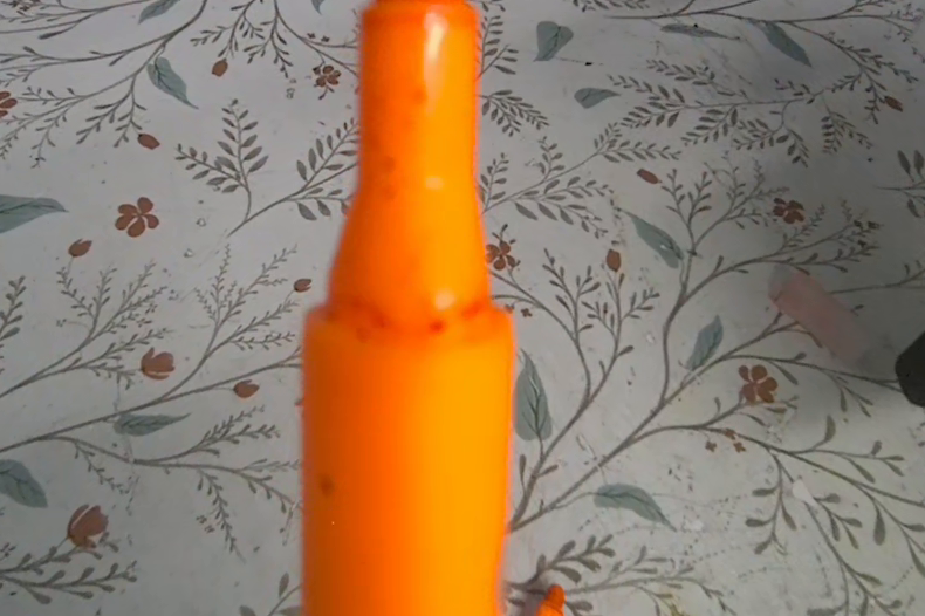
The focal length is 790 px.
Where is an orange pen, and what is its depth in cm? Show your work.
Pixel: (408, 339)
Endpoints: (305, 416), (511, 418)
Apparent size = √((511 − 305)² + (418 − 416)²) = 206 px
True size ≈ 1.4 cm
Distance = focal length × true size / apparent size = 790 × 1.4 / 206 = 5.4 cm
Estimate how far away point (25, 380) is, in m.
0.262
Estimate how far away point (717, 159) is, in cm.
36.3
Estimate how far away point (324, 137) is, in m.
0.338
